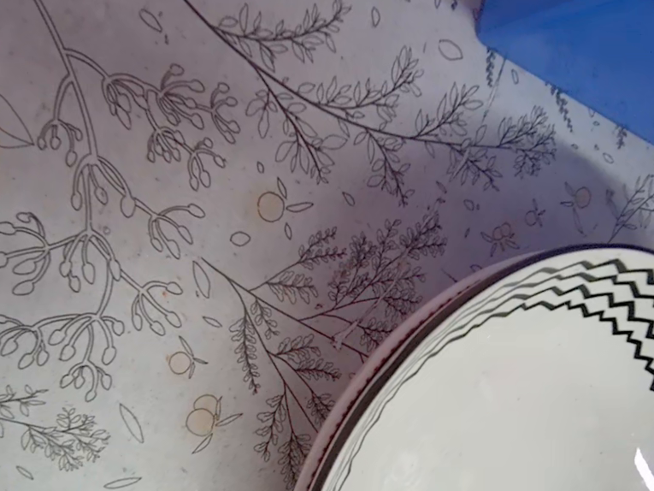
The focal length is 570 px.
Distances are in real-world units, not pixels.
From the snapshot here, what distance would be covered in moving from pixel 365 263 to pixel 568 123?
0.101 metres

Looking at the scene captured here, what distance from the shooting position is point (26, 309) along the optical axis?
16.3 centimetres

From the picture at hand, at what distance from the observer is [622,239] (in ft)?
0.830

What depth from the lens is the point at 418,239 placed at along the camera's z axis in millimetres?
212

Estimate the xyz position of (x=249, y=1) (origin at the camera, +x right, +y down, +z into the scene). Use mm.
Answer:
(-23, -66, 180)

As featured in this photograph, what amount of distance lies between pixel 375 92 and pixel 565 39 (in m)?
0.060

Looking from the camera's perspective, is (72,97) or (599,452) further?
(599,452)

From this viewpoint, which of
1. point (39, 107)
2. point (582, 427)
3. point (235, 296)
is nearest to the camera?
point (39, 107)

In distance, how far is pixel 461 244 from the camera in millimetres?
219

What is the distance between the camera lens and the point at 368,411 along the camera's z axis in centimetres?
15.2

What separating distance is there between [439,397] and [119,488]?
0.113 meters

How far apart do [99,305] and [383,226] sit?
3.81 inches

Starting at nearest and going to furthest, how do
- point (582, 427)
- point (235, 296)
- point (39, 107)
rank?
point (39, 107), point (235, 296), point (582, 427)

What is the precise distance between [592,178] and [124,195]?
0.603 ft

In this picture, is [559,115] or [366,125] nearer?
[366,125]

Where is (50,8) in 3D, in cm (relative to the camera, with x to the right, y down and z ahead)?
(-7.3, -5.7, 16.0)

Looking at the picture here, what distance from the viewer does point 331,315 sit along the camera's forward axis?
0.659ft

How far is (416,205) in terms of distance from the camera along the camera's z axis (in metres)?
0.210

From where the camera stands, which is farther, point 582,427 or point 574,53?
point 582,427

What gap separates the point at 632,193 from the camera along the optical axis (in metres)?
0.252

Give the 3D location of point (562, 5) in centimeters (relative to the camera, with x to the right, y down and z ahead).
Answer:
(6.4, -6.0, 16.5)

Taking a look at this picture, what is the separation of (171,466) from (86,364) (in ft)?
0.138

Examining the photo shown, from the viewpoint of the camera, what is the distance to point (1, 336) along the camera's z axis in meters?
0.161
